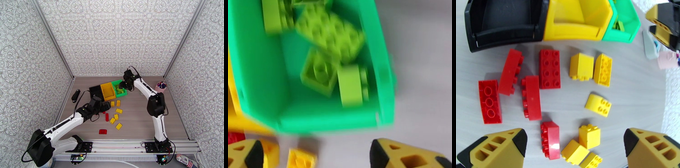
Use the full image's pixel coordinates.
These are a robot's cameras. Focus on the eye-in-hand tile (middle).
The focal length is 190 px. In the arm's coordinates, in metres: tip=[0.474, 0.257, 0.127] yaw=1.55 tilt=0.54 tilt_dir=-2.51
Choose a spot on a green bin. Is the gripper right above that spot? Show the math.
Green bin: pixel (253, 65)
Going straight down, the gripper lands at: (350, 111)
Gap right in the image ≈ -0.082 m
Gap up in the image ≈ 0.037 m
Image right, in the arm's axes = (cos(yaw), sin(yaw)) = (cos(1.55), sin(1.55)) = (0.021, 1.000)
Image up, in the arm's axes = (-sin(yaw), cos(yaw)) = (-1.000, 0.021)
Move = gap right × image right + gap up × image up = -0.082 × (0.021, 1.000) + 0.037 × (-1.000, 0.021) = (-0.039, -0.081) m
New position = tip + move = (0.474, 0.257) + (-0.039, -0.081) = (0.435, 0.176) m
Distance to move = √((-0.039)² + (-0.081)²) = 0.090 m
Lined up (within 0.02 m)? 0.090 ≥ 0.02, so no
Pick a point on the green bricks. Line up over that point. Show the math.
Green bricks: pixel (328, 36)
Going straight down, the gripper lands at: (350, 111)
Gap right in the image ≈ -0.025 m
Gap up in the image ≈ 0.061 m
Image right, in the arm's axes = (cos(yaw), sin(yaw)) = (cos(1.55), sin(1.55)) = (0.021, 1.000)
Image up, in the arm's axes = (-sin(yaw), cos(yaw)) = (-1.000, 0.021)
Move = gap right × image right + gap up × image up = -0.025 × (0.021, 1.000) + 0.061 × (-1.000, 0.021) = (-0.062, -0.024) m
New position = tip + move = (0.474, 0.257) + (-0.062, -0.024) = (0.412, 0.233) m
Distance to move = √((-0.062)² + (-0.024)²) = 0.066 m
Lined up before the move (within 0.02 m)? 0.066 ≥ 0.02, so no
